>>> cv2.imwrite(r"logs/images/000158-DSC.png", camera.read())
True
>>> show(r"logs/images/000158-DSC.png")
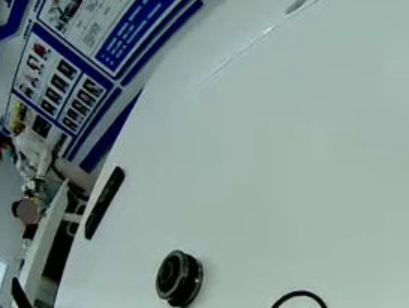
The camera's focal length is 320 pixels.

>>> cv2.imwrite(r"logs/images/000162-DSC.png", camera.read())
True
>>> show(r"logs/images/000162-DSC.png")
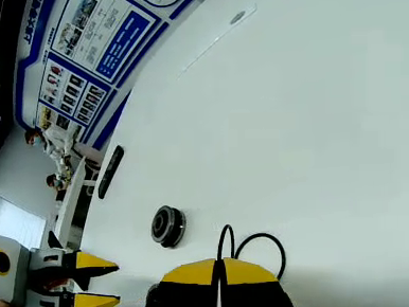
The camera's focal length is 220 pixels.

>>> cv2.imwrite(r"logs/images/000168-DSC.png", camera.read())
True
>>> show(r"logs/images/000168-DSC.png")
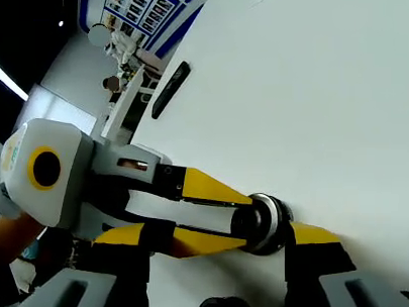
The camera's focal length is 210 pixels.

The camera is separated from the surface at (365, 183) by 9.6 cm.
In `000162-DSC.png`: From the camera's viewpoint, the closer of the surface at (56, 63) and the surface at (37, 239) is the surface at (56, 63).
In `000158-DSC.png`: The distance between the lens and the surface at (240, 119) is 33.3 cm.
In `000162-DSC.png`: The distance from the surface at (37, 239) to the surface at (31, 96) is 239.6 cm.
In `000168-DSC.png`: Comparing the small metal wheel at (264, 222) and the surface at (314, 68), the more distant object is the surface at (314, 68).
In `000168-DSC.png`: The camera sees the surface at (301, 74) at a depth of 17.2 cm.
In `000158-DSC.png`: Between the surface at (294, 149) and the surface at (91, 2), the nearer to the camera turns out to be the surface at (294, 149).
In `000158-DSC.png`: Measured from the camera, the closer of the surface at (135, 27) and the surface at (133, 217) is the surface at (133, 217).
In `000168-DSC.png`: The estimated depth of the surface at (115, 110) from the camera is 220.1 cm.
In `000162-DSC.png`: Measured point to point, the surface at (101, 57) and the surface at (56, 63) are 69.8 cm apart.
